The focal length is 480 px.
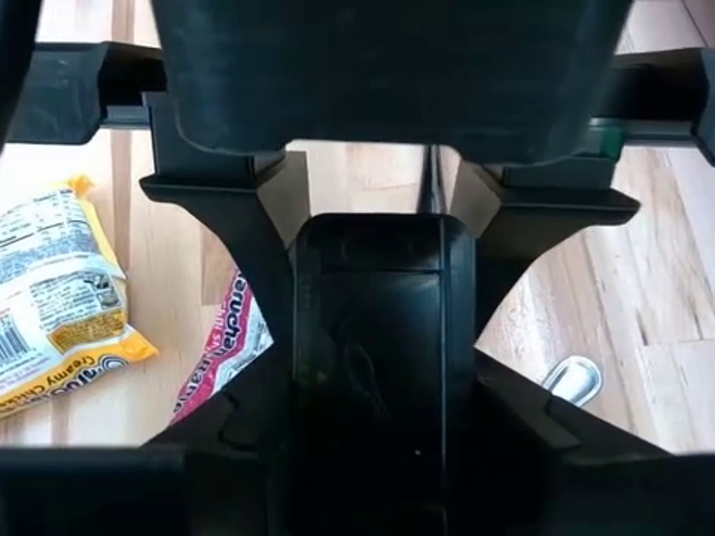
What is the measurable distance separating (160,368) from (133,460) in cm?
24.5

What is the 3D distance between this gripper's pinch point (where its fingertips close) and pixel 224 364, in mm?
139

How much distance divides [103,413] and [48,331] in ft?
0.182

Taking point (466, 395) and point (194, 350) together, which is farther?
point (194, 350)

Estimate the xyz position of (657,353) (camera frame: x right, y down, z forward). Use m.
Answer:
(0.147, 0.042, 0.246)

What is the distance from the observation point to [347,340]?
8.0 cm

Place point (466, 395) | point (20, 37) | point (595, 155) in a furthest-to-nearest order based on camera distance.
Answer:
point (595, 155)
point (466, 395)
point (20, 37)

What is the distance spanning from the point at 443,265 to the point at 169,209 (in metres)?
0.240

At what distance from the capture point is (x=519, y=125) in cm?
4.8

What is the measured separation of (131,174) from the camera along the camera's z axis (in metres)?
0.290

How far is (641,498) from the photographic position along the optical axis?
0.045 metres

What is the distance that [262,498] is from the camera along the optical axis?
0.061m

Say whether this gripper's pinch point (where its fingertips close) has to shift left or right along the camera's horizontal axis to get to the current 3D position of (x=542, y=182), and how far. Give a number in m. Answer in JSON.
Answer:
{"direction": "right", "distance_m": 0.035}

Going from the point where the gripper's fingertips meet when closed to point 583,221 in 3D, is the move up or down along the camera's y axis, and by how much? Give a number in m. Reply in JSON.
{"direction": "up", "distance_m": 0.029}

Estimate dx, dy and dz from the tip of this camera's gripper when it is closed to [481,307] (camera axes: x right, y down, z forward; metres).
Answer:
(0.027, -0.009, 0.013)

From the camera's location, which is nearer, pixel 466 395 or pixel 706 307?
pixel 466 395

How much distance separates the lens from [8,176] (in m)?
0.294

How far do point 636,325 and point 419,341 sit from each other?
0.214m

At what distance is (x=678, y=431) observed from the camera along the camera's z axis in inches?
9.31

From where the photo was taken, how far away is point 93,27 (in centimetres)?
32.2

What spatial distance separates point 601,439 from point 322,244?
1.90 inches

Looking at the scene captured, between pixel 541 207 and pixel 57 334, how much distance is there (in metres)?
0.230

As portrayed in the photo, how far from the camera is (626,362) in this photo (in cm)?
24.6

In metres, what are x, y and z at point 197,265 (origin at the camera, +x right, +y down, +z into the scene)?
(-0.092, -0.001, 0.272)

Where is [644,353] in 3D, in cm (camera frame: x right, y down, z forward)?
(14.1, 4.2, 24.7)

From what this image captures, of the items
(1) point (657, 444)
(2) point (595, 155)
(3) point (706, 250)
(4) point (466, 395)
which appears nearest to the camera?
(4) point (466, 395)
